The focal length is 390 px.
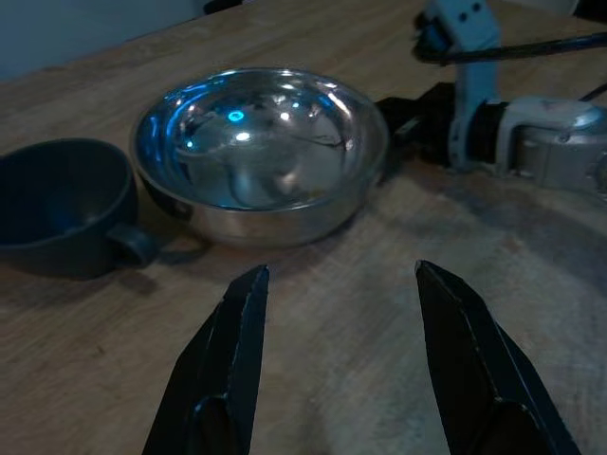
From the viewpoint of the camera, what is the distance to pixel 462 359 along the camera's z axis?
0.253 feet

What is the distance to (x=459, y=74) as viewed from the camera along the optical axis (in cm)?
27.1

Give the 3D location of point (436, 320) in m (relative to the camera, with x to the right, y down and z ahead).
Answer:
(0.032, 0.023, 0.093)

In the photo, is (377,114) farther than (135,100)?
No

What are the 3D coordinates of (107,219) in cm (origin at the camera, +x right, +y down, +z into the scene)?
(-11.8, -0.3, 22.8)

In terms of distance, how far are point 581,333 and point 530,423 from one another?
229mm

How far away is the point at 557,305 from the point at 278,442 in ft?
0.65

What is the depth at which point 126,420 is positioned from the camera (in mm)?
197

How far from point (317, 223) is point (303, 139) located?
102 millimetres

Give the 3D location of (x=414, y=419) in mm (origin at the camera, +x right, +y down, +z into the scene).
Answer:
(57, 103, 201)

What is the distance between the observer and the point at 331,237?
0.29 metres

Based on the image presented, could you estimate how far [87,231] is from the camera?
223 mm

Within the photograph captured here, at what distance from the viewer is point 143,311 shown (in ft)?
0.79

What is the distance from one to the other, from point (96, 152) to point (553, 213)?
0.35 metres

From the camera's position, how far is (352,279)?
26.3 cm

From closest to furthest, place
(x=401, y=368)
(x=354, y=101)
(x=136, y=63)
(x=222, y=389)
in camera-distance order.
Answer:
(x=222, y=389) < (x=401, y=368) < (x=354, y=101) < (x=136, y=63)

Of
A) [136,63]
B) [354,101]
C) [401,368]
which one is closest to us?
[401,368]

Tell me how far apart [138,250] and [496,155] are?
256mm

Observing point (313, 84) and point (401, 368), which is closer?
point (401, 368)

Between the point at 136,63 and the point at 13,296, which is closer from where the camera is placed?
the point at 13,296

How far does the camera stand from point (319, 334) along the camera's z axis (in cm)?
23.4

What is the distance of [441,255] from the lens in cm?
28.0

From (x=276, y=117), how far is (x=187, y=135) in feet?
0.25
